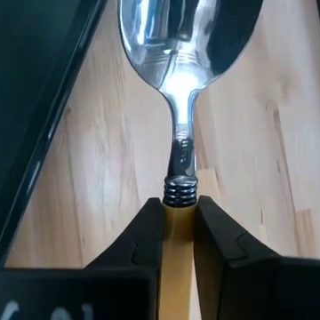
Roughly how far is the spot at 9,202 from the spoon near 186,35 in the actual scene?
18.5 cm.

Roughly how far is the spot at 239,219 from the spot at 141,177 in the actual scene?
11.4 cm.

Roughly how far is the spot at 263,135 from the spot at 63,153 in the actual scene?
21.7 cm.

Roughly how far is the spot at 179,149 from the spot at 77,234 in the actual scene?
16.8 cm.

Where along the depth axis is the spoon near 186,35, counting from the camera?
8.4 cm.

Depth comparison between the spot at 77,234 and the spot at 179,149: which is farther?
The spot at 77,234.

